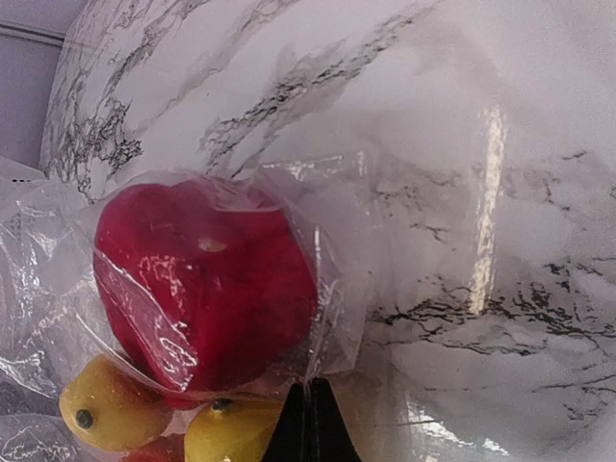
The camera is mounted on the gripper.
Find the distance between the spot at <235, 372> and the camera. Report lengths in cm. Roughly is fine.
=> 8
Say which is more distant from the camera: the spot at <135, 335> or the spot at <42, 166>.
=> spot at <42, 166>
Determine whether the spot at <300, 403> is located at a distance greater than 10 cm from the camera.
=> No
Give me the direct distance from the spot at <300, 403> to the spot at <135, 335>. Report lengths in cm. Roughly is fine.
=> 5
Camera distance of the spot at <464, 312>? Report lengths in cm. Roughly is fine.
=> 9
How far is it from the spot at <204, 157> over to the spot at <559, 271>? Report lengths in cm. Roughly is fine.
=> 16
